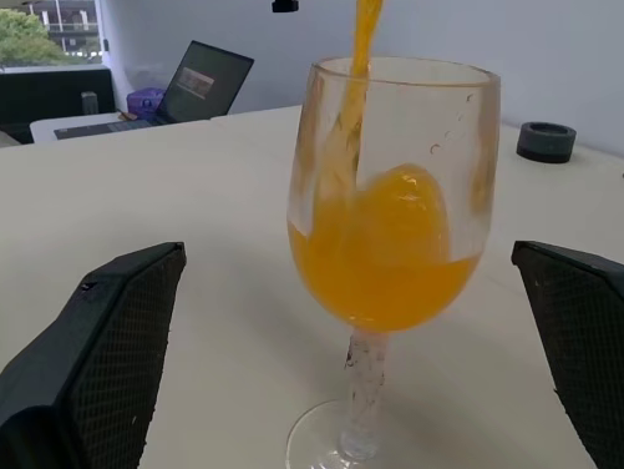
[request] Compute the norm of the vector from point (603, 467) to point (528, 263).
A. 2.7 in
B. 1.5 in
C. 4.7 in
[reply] B
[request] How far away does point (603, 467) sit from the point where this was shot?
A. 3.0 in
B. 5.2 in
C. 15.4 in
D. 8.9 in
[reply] A
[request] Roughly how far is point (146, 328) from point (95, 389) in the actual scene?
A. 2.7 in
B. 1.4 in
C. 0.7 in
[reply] C
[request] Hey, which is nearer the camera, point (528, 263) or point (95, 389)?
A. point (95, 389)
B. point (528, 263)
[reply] A
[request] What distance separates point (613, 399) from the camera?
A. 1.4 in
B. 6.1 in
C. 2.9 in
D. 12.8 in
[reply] C
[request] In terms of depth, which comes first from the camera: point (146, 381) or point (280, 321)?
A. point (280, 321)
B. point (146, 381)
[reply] B
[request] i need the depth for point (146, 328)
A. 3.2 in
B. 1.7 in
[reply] A
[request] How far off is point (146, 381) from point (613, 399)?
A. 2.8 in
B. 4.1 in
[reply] A
